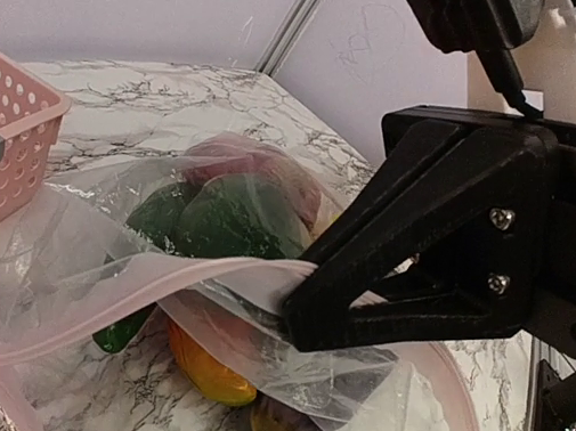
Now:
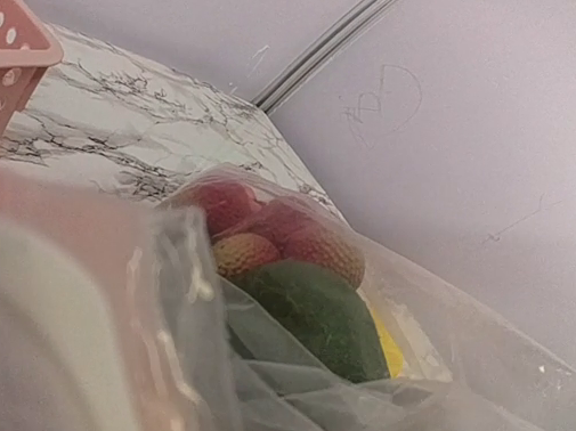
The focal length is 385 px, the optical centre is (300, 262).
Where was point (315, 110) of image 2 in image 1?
[313, 61]
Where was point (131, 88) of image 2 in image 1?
[137, 93]
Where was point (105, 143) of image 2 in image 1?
[124, 144]
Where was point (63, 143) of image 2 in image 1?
[92, 153]
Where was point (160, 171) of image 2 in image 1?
[173, 153]
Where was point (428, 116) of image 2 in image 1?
[414, 43]
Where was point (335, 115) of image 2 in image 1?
[332, 62]
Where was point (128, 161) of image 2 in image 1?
[145, 152]
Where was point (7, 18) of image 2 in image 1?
[25, 87]
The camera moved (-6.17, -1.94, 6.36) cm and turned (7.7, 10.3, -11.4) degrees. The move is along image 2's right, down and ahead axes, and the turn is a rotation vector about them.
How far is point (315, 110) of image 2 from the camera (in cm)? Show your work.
Match in image 1: (313, 61)
Lens distortion: too large to triangulate
Depth ≈ 67.0 cm
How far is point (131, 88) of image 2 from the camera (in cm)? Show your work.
Match in image 1: (137, 93)
Lens distortion: too large to triangulate
Depth ≈ 33.7 cm
